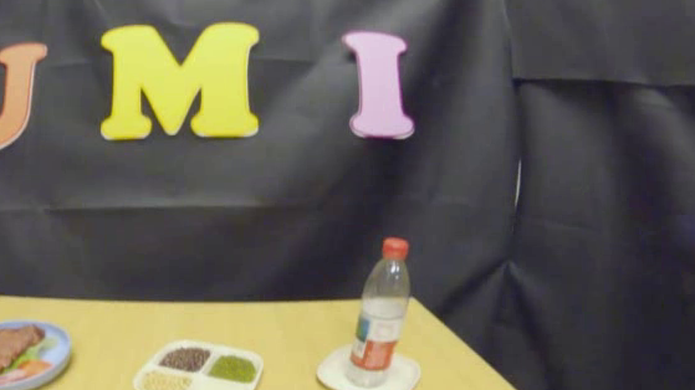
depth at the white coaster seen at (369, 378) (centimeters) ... 48.7
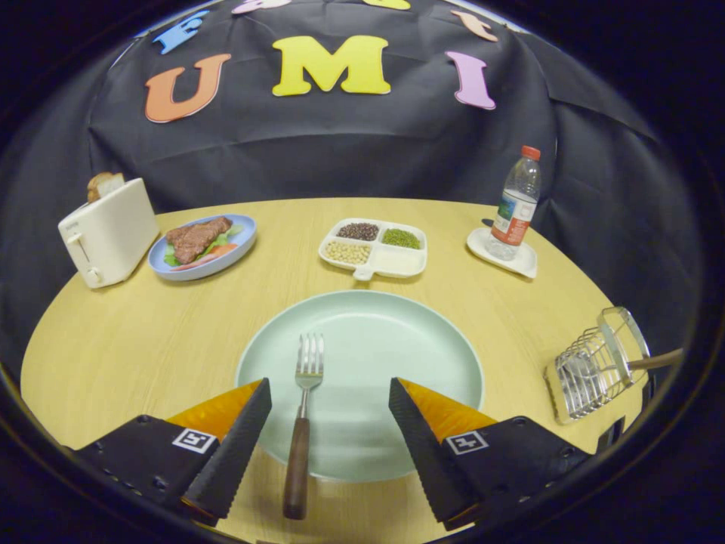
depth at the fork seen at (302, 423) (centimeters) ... 13.5
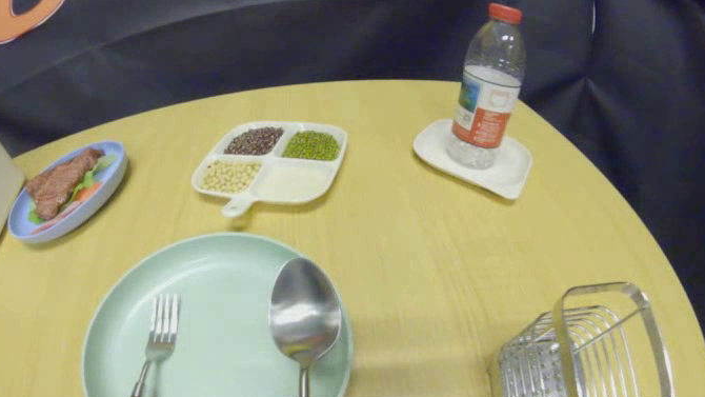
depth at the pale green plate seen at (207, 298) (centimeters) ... 24.4
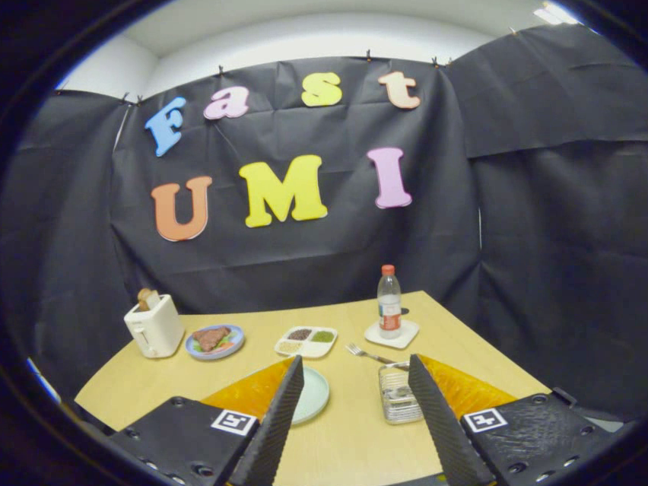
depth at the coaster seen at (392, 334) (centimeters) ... 59.4
